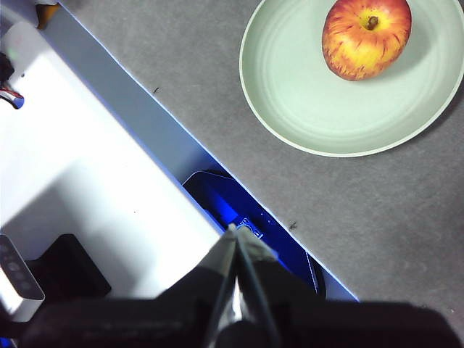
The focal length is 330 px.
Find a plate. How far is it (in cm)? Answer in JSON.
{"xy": [341, 102], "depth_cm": 31.6}
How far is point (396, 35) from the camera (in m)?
0.25
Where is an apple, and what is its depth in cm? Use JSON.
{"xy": [366, 38], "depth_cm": 25.4}
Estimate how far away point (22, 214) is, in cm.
40.9
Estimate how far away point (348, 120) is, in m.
0.31
